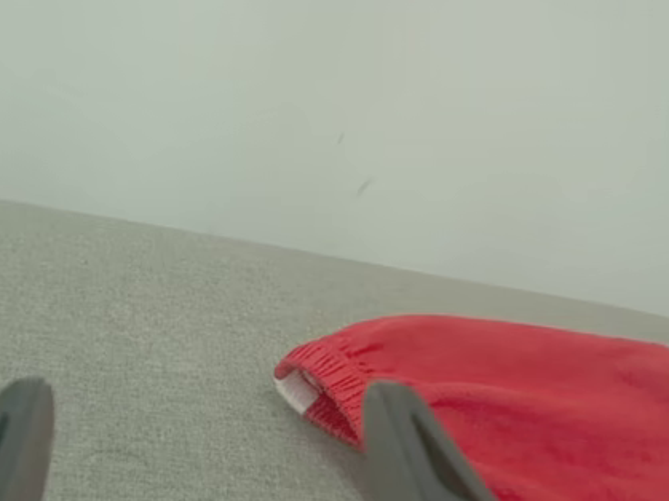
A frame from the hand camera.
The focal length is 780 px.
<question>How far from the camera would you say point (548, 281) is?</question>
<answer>79.0cm</answer>
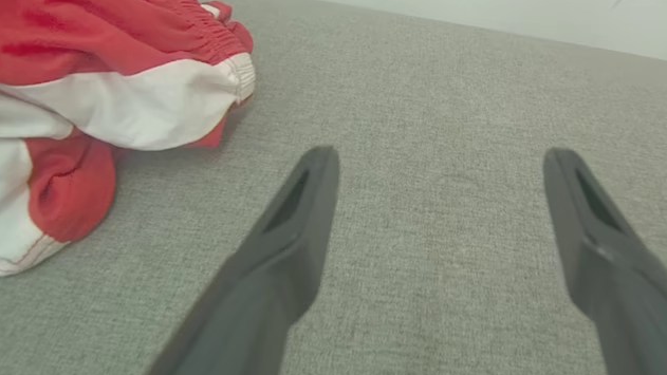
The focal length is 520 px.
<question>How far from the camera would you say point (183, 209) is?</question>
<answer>24.4cm</answer>
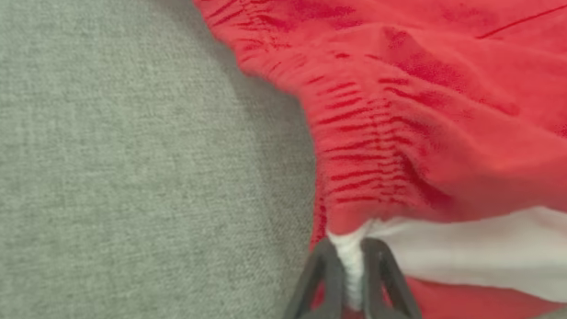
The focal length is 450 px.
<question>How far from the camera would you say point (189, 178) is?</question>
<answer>13.0cm</answer>
